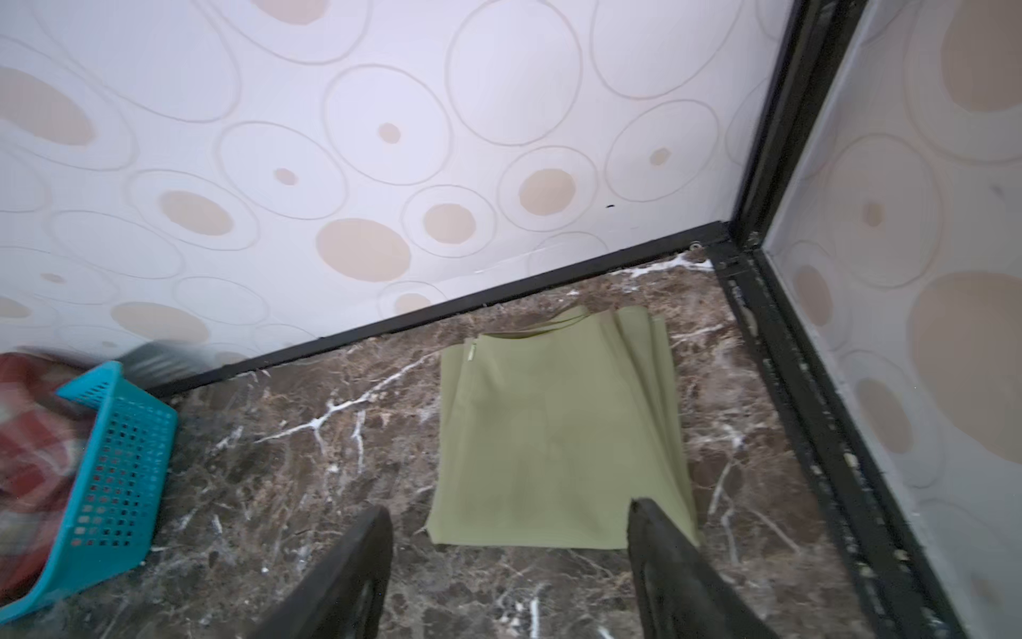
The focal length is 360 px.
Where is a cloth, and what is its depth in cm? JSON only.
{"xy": [559, 398], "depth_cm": 34.5}
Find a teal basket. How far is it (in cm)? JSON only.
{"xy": [101, 547], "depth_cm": 40.3}
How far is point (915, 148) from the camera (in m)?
0.214
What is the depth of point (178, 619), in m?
0.402
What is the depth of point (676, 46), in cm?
26.3
